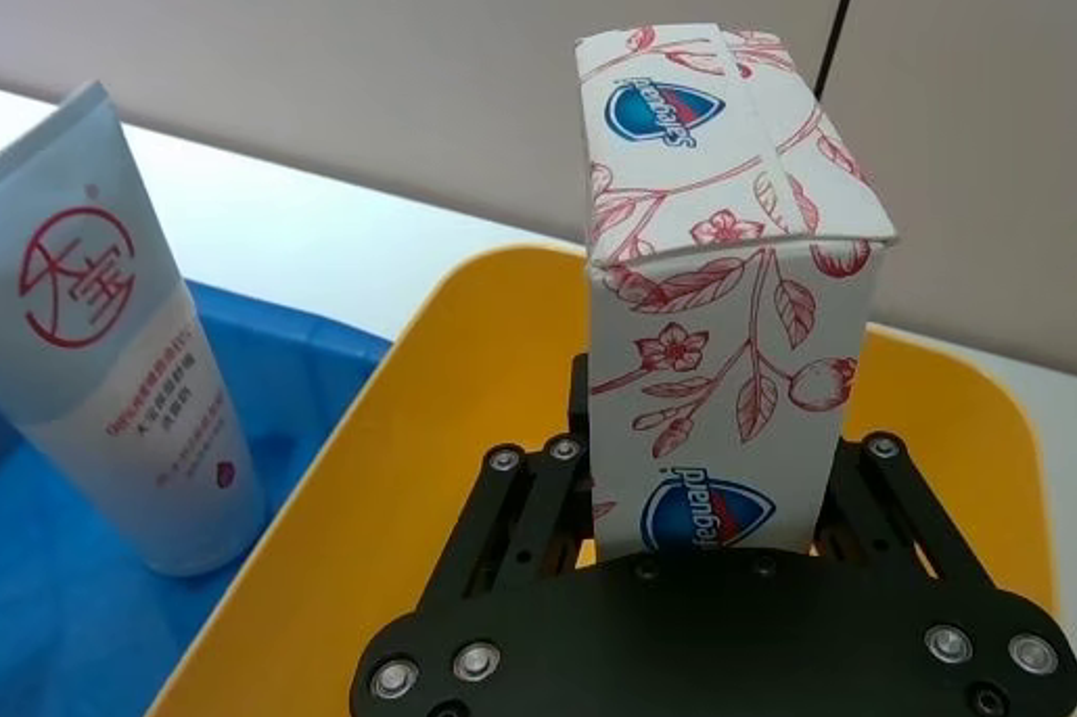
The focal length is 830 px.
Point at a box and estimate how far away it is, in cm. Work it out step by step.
Pixel: (712, 291)
Opposite edges: (593, 291), (875, 281)
Span in the image = √((875 - 593)² + (291 - 281)²) = 282 px
Real span ≈ 3.3 cm
Depth = focal length × real span / span in the image = 830 × 3.3 / 282 = 9.7 cm
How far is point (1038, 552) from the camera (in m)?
0.208
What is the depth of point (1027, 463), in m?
0.223
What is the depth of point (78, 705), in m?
0.262
